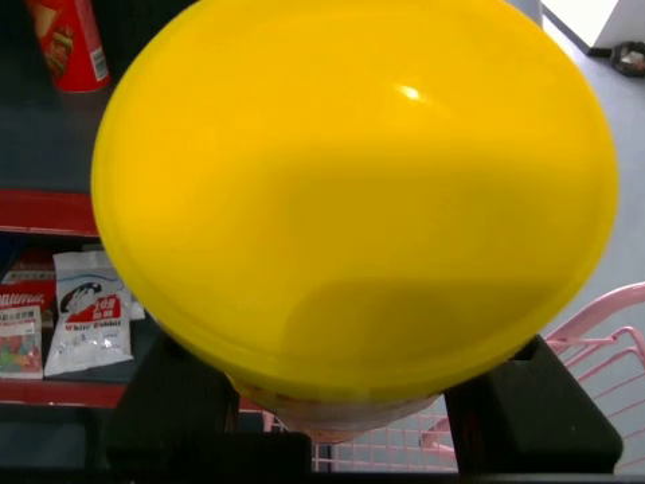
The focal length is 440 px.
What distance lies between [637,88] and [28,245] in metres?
3.291

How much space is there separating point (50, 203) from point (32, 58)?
0.964 ft

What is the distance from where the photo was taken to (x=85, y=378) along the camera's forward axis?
2.259ft

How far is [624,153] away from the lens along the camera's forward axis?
230.2cm

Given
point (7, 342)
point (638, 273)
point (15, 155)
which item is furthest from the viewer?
point (638, 273)

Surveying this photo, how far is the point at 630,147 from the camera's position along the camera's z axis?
7.755 feet

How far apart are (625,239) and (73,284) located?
2.051 metres

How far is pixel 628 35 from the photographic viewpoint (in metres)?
3.117

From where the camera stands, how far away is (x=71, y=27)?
0.451m

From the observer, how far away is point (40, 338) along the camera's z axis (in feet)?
2.319

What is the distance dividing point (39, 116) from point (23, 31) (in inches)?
7.86

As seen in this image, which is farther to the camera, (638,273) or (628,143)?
(628,143)

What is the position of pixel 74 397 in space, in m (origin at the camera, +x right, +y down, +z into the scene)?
(-0.403, 0.253, 0.692)

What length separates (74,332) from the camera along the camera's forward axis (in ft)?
2.310

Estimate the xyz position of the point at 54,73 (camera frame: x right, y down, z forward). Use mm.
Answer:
(-306, -193, 485)

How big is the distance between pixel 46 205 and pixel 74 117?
0.140 meters

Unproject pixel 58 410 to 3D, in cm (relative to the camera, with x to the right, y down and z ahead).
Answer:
(-63.0, 40.3, 101.4)

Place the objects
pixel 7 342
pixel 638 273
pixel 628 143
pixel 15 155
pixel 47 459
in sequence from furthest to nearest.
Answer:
pixel 628 143 → pixel 638 273 → pixel 47 459 → pixel 7 342 → pixel 15 155

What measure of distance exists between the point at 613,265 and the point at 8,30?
2015mm

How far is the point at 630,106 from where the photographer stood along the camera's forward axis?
2633 millimetres

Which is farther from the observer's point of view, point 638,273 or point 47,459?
point 638,273

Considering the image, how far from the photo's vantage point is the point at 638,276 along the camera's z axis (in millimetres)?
1761

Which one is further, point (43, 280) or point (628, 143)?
point (628, 143)
